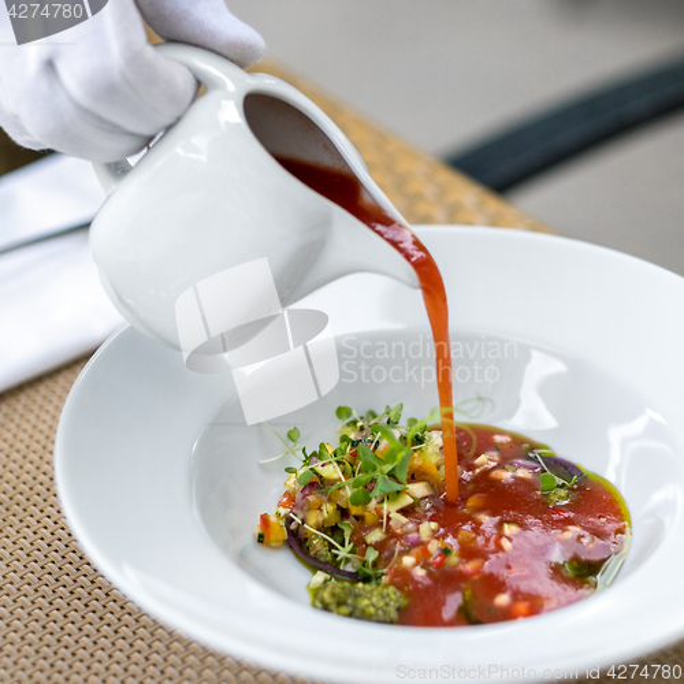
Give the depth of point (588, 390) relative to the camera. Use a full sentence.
The distance from the camera to point (588, 390) is 47.0 cm.
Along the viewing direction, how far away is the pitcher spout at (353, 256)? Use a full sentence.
The camera sees the pitcher spout at (353, 256) at a depth of 41.1 cm.
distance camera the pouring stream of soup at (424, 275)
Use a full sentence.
Seen from the camera, the pouring stream of soup at (424, 275) lies at a depth of 41.6 cm.
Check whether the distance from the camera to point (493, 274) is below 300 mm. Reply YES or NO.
NO.
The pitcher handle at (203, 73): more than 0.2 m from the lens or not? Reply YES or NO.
YES.
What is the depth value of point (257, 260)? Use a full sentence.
From the lens, point (257, 260) is about 39.9 cm away.
